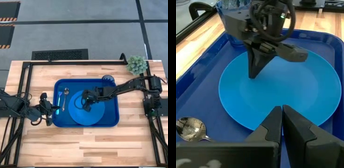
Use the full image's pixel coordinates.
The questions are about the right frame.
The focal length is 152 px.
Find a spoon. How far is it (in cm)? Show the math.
Position in the image: (189, 128)
Endpoints: (176, 129), (206, 129)
Size in the image = 206 - 176 = 30 px
Physical size ≈ 4.9 cm
Distance = focal length · physical size / size in the image = 152 · 4.9 / 30 = 24.8 cm
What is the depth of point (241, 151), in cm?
3.5
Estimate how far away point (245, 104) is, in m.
0.30
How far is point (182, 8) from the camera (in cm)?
300.1
